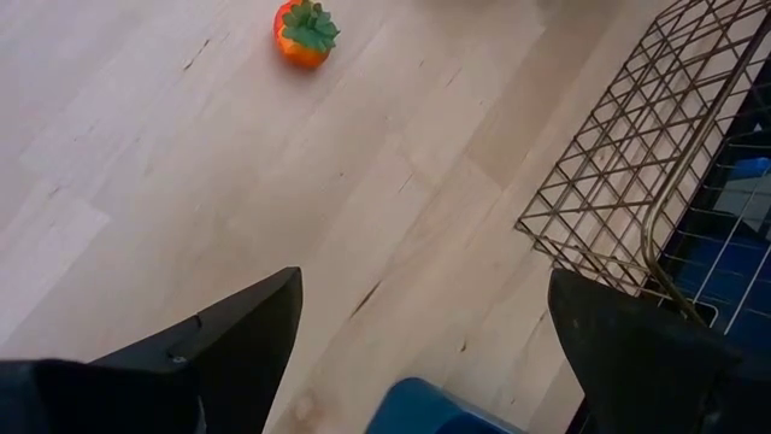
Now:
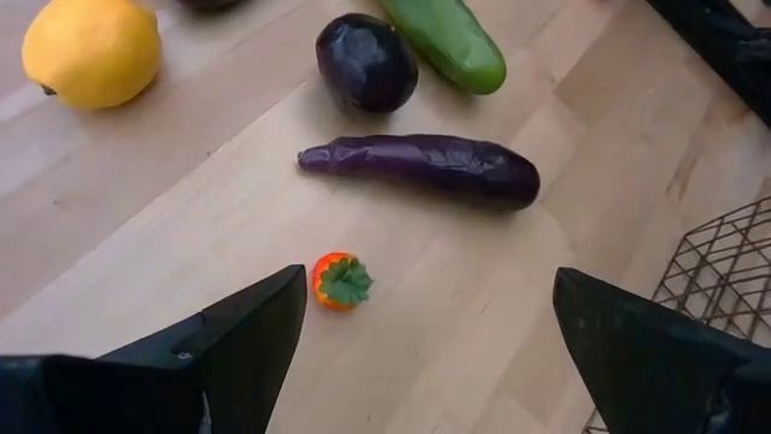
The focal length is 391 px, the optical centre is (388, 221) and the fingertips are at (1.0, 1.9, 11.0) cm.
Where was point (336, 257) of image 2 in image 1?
[298, 2]
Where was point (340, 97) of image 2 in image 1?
out of view
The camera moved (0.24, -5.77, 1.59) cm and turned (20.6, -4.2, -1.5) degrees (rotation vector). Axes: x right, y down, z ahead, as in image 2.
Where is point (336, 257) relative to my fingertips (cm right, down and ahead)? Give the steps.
Match in image 1: (298, 2)
Lens distortion: small
With the camera's turn undone = (298, 2) rotated by (-20.6, 4.2, 1.5) degrees = (340, 162)
Shift in y = 162 − 257 = -95 px
Pixels from centre = 162 − 221 = -59 px
Depth = (focal length × move down − pixels from centre × move ahead) / shift = (391 × (-5.77) − (-59) × 1.59) / (-95) = (-2256.07 − (-93.81)) / (-95) = -2162.26 / (-95) = 22.8 cm
Right of the camera = (x − centre x) × depth / focal length = (336 − 388) × 22.8 / 391 = -3.0 cm
Down from the camera = (y − centre y) × depth / focal length = (257 − 221) × 22.8 / 391 = 2.1 cm
Offset = (right, down, depth) − fingertips = (-3.0, 2.1, 22.8) − (1.0, 1.9, 11.0) = (-4.0, 0.2, 11.8) cm
Between the fingers? no
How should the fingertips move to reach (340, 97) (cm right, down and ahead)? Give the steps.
Match in image 1: out of view, so can't triangulate
Depth by eye ≈ 24.0 cm
Right of the camera = (x − centre x) × depth / focal length = (340 − 388) × 24.0 / 391 = -2.9 cm
Down from the camera = (y − centre y) × depth / focal length = (97 − 221) × 24.0 / 391 = -7.6 cm
Offset = (right, down, depth) − fingertips = (-2.9, -7.6, 24.0) − (1.0, 1.9, 11.0) = (-3.9, -9.5, 13.0) cm
Between the fingers? no
